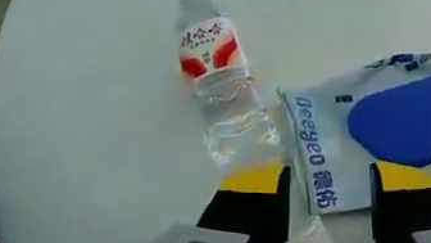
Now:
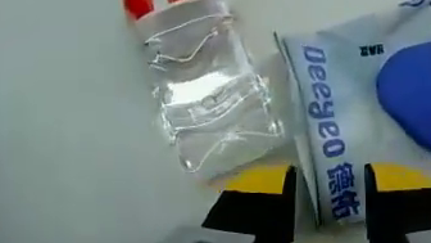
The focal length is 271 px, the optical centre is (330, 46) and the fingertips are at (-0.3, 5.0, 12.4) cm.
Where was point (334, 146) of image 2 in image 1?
[317, 158]
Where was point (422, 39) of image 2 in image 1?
[382, 88]
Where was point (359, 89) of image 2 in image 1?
[335, 123]
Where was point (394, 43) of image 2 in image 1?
[361, 92]
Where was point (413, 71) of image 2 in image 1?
[376, 111]
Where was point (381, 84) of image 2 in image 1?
[351, 120]
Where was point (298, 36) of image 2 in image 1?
[293, 90]
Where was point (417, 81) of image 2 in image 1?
[375, 116]
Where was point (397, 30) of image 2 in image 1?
[364, 83]
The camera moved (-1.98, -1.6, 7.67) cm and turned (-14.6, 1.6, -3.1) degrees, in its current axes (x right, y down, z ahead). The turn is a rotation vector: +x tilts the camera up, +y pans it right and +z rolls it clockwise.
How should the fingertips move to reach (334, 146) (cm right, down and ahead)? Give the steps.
Match in image 1: (317, 158)
Lens distortion: small
With the camera's turn undone = (317, 158) rotated by (14.6, -1.6, 3.1) degrees = (307, 83)
Parallax in y = 83 - 146 = -63 px
Pixels from centre = 83 - 46 = 37 px
Depth = (focal length · move down - pixels from centre · move ahead) / parallax = (271 · (-1.6) - 37 · 7.67) / (-63) = (-433.6 - 283.79) / (-63) = -717.39 / (-63) = 11.4 cm
Right of the camera ≈ 0.2 cm
Down from the camera ≈ 4.4 cm
From the fingertips = (right, down, depth) - fingertips = (0.2, 4.4, 11.4) - (-0.3, 5.0, 12.4) = (0.5, -0.6, -1.0) cm
If I closed now, would that point be between the fingertips? yes
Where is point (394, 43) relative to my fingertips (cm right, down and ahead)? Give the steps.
Match in image 1: (361, 92)
Lens distortion: small
With the camera's turn undone = (361, 92) rotated by (14.6, -1.6, 3.1) degrees = (352, 24)
Parallax in x = 352 - 394 = -42 px
Pixels from centre = 352 - 330 = 22 px
Depth = (focal length · move right - pixels from centre · move ahead) / parallax = (271 · (-1.98) - 22 · 7.67) / (-42) = (-536.58 - 168.74) / (-42) = -705.32 / (-42) = 16.8 cm
Right of the camera = (x - centre x) · depth / focal length = (394 - 330) · 16.8 / 271 = 4.0 cm
Down from the camera = (y - centre y) · depth / focal length = (43 - 46) · 16.8 / 271 = -0.2 cm
From the fingertips = (right, down, depth) - fingertips = (4.0, -0.2, 16.8) - (-0.3, 5.0, 12.4) = (4.3, -5.2, 4.4) cm
If I closed now, would that point be between the fingertips? no
